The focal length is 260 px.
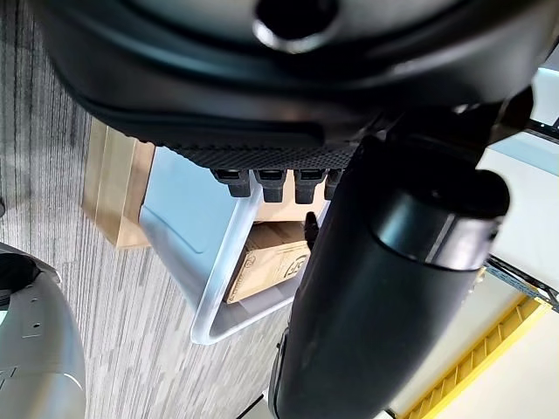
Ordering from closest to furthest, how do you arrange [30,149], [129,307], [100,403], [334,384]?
1. [334,384]
2. [30,149]
3. [129,307]
4. [100,403]

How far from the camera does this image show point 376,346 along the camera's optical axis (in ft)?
0.200

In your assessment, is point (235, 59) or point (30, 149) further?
point (30, 149)

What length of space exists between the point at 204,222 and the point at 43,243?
0.505 metres

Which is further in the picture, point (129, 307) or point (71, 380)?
point (129, 307)

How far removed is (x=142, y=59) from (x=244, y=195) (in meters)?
0.125

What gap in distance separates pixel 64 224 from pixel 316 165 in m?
0.790

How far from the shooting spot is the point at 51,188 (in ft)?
1.930

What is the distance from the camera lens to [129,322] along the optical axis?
0.949 meters

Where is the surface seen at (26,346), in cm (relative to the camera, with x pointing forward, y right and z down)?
(28.0, -28.2, 13.2)

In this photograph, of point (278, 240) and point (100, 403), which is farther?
point (100, 403)

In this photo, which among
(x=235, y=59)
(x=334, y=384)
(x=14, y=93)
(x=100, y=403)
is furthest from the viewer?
(x=100, y=403)

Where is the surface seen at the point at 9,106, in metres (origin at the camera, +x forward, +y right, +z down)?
(0.469, -0.509, -0.210)

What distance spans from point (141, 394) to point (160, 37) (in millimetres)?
1579

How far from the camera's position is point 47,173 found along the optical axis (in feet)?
1.860

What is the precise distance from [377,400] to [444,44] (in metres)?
0.080

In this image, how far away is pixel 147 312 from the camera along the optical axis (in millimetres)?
983

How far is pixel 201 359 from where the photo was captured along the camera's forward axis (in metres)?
1.489

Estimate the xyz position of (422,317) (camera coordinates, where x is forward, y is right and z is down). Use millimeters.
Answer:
(56, 27, 20)

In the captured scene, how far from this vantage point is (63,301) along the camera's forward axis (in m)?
0.353

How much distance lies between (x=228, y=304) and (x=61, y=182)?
472 mm

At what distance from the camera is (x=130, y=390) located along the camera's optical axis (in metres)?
1.153

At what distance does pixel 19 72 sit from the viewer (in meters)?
0.456
